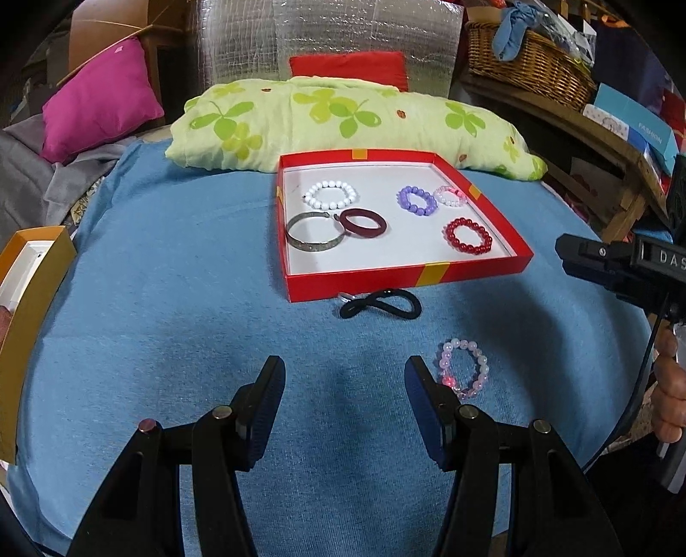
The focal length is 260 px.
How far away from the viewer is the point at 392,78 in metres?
0.686

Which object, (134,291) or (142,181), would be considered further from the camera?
(142,181)

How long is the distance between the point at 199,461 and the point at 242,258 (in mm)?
221

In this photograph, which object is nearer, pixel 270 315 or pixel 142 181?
pixel 270 315

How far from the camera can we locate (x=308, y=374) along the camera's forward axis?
0.178 m

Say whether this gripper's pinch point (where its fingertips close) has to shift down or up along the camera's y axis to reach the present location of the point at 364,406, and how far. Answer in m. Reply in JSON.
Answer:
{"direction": "down", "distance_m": 0.041}

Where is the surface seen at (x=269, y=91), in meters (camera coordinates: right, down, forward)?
(-0.134, -0.369, 0.361)

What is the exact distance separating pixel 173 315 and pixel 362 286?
0.557 ft

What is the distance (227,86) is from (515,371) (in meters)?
0.647

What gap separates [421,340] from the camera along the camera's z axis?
7.86 inches

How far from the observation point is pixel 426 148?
40.2cm

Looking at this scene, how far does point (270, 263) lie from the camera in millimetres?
246

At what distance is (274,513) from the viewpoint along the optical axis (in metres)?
0.117

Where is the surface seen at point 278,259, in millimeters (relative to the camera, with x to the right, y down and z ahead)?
(-63, -34, 250)

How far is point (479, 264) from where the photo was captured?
8.95 inches

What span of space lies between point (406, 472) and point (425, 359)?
86 millimetres

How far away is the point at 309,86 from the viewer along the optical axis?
386mm

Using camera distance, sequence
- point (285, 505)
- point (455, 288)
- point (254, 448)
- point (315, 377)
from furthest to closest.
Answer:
point (455, 288), point (315, 377), point (285, 505), point (254, 448)

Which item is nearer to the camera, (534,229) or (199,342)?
(199,342)

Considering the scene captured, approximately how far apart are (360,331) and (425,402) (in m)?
0.118

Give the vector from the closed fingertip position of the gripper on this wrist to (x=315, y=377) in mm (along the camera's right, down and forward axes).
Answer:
(-19, 23, 46)

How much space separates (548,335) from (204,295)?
0.335 m

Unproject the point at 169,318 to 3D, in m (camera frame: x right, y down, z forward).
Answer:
(-0.154, 0.021, 0.197)

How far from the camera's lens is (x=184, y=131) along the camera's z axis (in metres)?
0.318

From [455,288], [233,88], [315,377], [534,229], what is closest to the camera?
[315,377]

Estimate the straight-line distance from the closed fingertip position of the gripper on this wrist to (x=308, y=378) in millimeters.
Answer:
57

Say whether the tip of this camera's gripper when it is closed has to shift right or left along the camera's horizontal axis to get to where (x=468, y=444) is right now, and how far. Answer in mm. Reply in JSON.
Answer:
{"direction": "right", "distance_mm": 36}
